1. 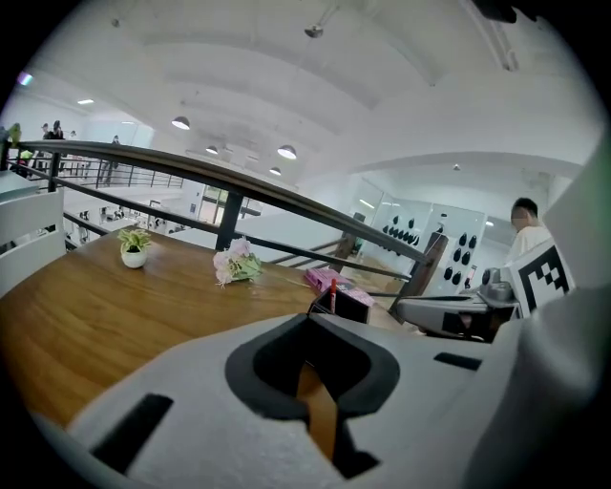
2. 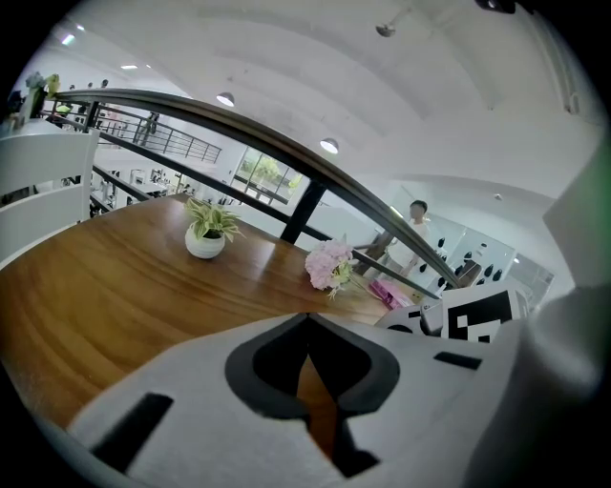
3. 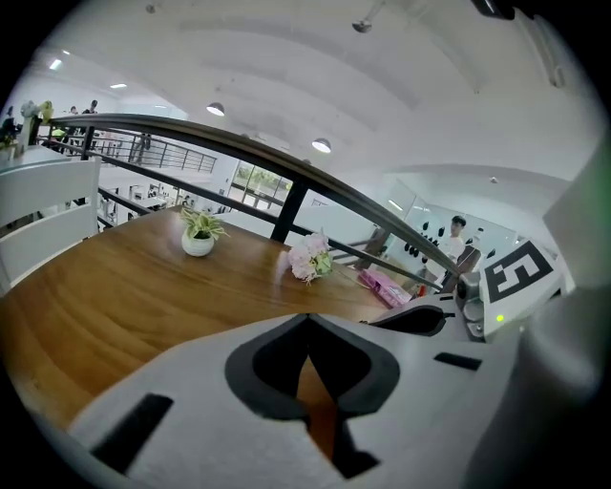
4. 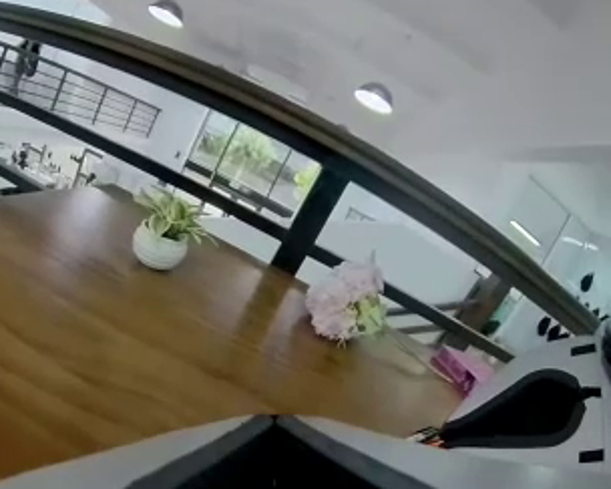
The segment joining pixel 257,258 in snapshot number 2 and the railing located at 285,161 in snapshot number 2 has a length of 12.5 inches.
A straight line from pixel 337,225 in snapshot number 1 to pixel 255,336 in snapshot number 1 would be 25.2 inches long.
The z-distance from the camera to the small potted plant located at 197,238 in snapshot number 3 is 8.7 inches.
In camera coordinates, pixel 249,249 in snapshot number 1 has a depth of 14.7 inches.
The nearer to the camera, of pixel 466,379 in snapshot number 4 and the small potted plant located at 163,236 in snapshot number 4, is the small potted plant located at 163,236 in snapshot number 4.
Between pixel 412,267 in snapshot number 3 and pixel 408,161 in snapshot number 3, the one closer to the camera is pixel 408,161 in snapshot number 3.
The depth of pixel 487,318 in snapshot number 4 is 87.9 inches.
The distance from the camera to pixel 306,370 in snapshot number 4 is 11.5 inches.
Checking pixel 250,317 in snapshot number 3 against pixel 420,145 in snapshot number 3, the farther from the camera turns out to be pixel 420,145 in snapshot number 3.
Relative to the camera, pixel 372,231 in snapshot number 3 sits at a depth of 93.2 inches.
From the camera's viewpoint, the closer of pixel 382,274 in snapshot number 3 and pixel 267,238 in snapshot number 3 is pixel 267,238 in snapshot number 3.
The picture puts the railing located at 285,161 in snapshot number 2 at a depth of 16.4 inches.
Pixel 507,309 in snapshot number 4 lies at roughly 133.0 inches from the camera.
